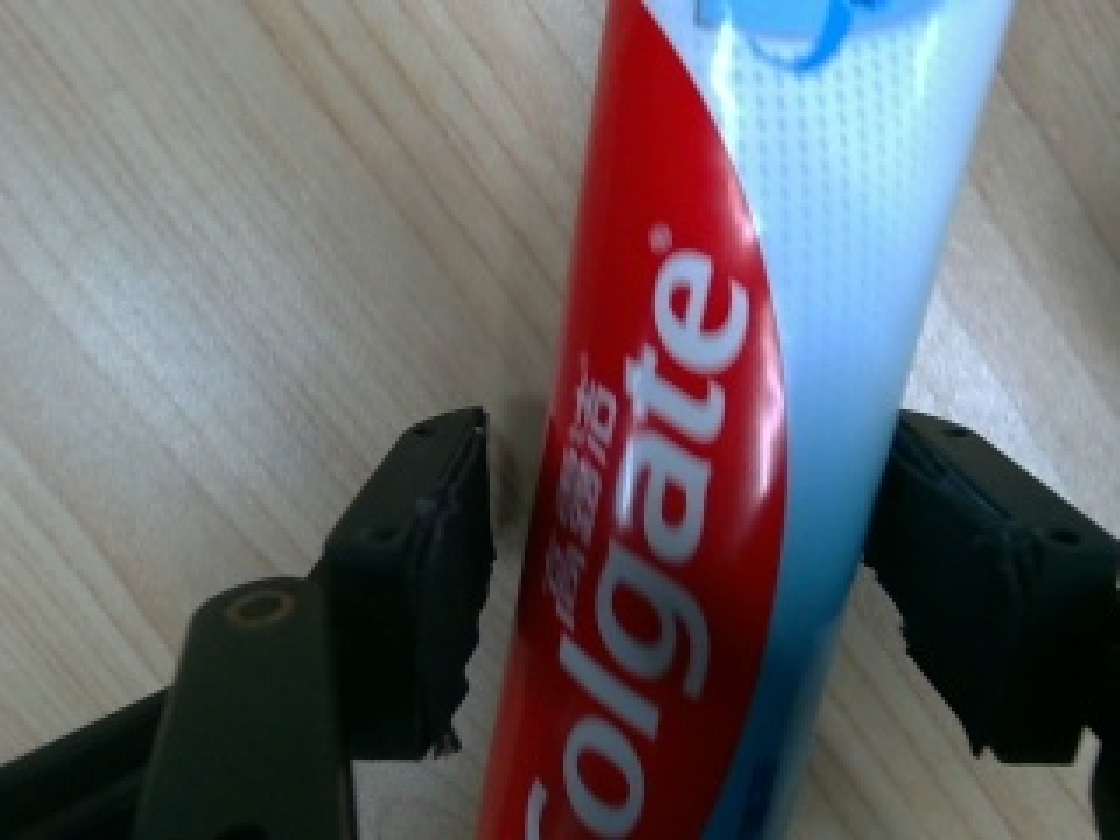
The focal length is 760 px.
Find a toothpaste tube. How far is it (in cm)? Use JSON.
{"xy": [789, 110], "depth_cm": 6.2}
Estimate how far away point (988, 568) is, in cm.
6.8
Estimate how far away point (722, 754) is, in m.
0.068
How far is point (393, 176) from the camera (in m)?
0.103
